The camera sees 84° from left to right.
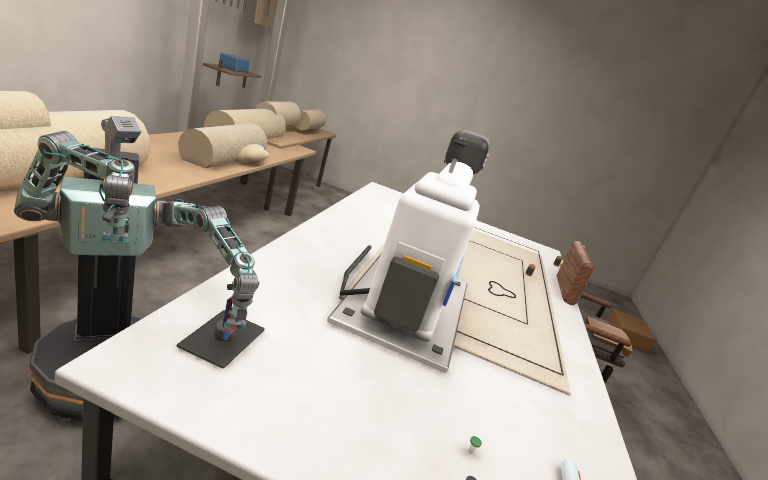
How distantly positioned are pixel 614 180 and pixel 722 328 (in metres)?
2.226

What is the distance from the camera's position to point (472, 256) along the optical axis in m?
3.157

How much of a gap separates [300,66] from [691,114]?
5002mm

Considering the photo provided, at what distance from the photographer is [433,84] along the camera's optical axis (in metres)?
5.623

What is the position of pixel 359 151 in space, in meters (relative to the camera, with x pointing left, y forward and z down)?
(0.357, 6.176, -1.289)

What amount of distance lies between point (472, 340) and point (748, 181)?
13.067 ft

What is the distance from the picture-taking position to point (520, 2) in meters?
5.078

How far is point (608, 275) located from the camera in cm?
575.6

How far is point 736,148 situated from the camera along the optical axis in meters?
4.652

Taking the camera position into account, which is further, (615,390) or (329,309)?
(615,390)

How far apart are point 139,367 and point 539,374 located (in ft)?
5.477

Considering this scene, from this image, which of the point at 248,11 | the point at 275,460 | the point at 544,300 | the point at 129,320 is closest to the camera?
the point at 275,460

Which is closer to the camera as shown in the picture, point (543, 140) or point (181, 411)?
point (181, 411)

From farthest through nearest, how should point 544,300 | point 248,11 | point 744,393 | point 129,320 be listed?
point 248,11
point 744,393
point 544,300
point 129,320

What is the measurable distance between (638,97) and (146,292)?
5.528m

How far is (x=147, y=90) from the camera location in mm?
4556

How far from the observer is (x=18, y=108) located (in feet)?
7.077

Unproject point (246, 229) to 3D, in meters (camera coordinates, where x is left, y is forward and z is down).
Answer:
(1.388, 4.280, -0.106)

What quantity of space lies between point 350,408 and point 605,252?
5210mm

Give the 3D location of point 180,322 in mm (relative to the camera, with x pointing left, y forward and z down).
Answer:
(789, 1643, 320)

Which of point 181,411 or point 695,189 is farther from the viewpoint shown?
point 695,189

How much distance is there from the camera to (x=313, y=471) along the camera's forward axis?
1.241 m

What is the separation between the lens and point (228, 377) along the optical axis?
146.6 centimetres
